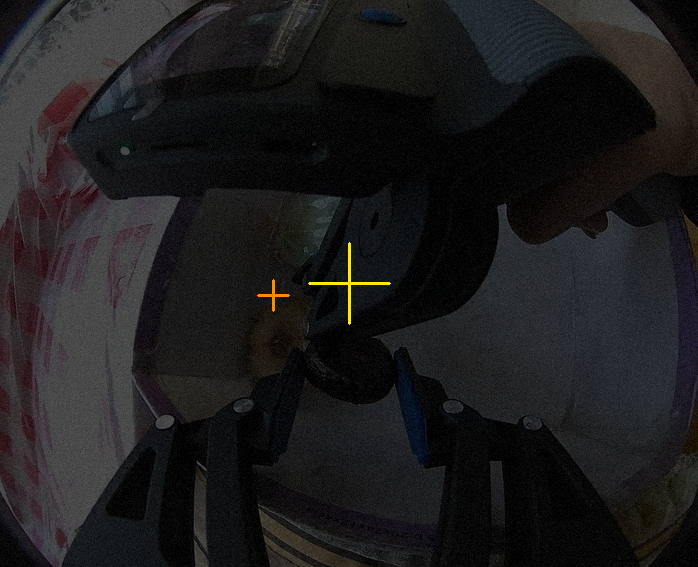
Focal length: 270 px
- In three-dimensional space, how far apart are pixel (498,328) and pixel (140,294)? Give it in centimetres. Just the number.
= 22.0
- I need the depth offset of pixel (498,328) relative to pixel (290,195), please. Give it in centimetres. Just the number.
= -5.6
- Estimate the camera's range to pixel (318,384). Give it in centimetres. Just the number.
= 10.5
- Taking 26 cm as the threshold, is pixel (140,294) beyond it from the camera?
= no
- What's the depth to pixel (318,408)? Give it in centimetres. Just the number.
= 16.7
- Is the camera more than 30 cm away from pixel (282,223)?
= no
